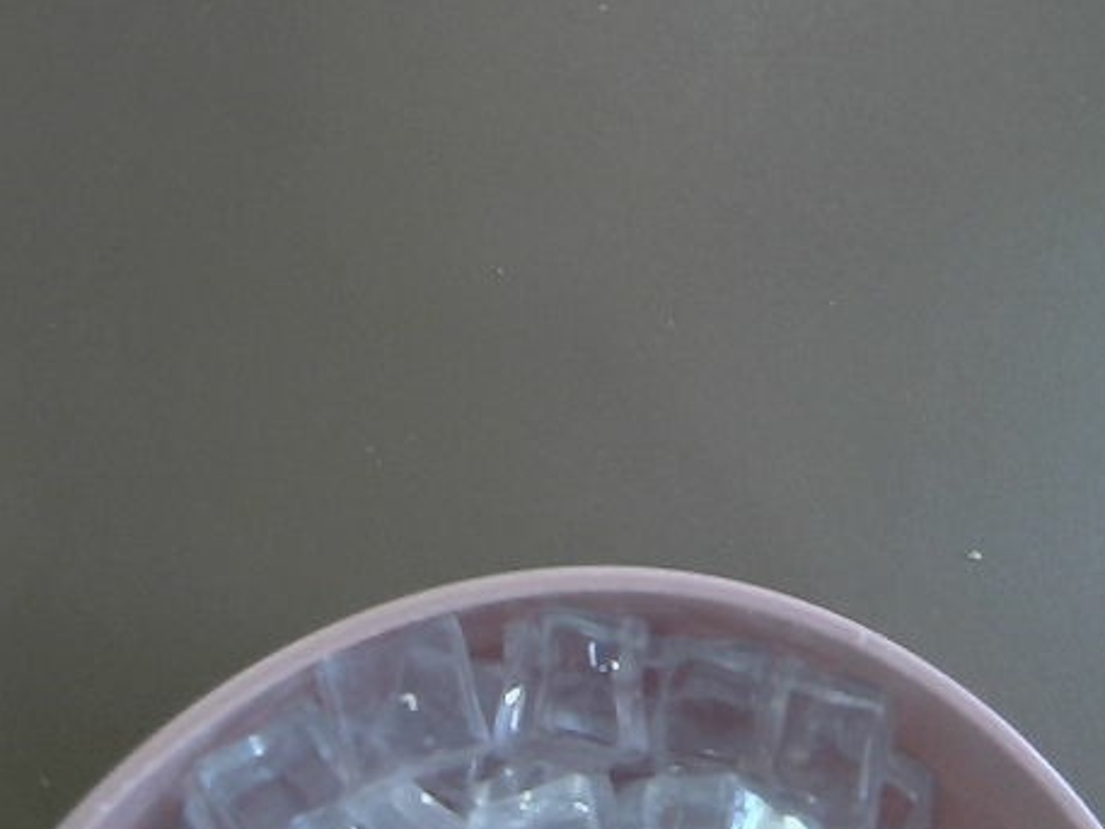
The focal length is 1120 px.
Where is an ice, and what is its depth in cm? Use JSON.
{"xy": [574, 706], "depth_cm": 19.3}
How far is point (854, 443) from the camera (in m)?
0.283
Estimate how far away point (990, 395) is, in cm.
29.0
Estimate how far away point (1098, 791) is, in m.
0.275
